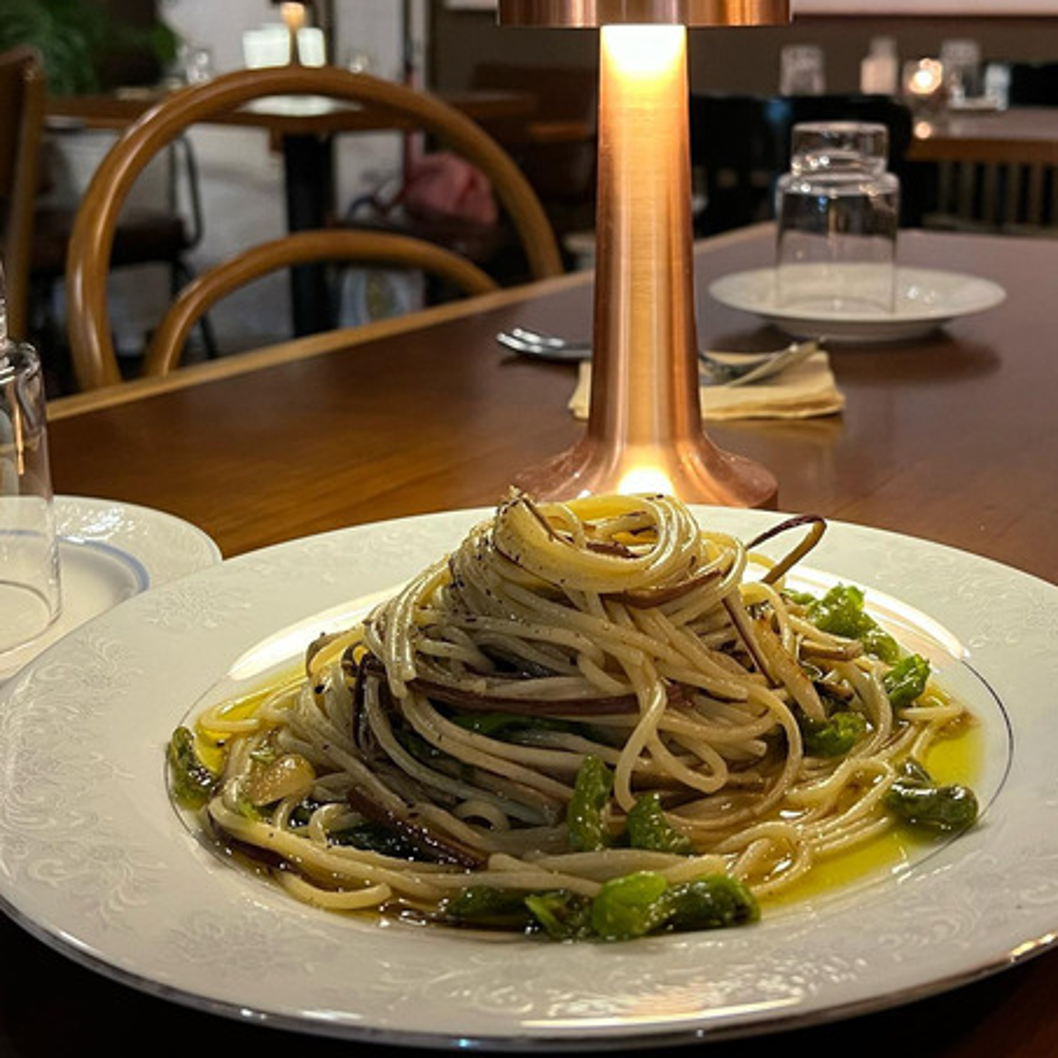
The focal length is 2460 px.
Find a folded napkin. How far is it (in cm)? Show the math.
Location: (753, 400)
Endpoints: (568, 402), (839, 391)
Span in pixels = sqrt((839 - 568)^2 + (402 - 391)^2) = 271 px
Actual span ≈ 11.7 cm
Distance = focal length * actual span / span in pixels = 2460 * 11.7 / 271 = 106.2 cm
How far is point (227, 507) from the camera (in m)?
0.940
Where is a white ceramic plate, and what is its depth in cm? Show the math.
Location: (862, 328)
Endpoints: (713, 297), (1003, 300)
Span in pixels = sqrt((1003 - 713)^2 + (300 - 297)^2) = 290 px
Actual span ≈ 14.7 cm
Distance = focal length * actual span / span in pixels = 2460 * 14.7 / 290 = 124.7 cm
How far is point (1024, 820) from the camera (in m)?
0.656
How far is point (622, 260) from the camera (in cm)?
88.0
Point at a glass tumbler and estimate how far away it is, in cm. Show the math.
Location: (837, 223)
Endpoints: (834, 316), (839, 122)
Span in pixels = sqrt((839 - 834)^2 + (316 - 122)^2) = 194 px
Actual span ≈ 10.1 cm
Distance = focal length * actual span / span in pixels = 2460 * 10.1 / 194 = 128.1 cm
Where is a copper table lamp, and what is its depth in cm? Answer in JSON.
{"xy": [645, 148], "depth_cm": 87.2}
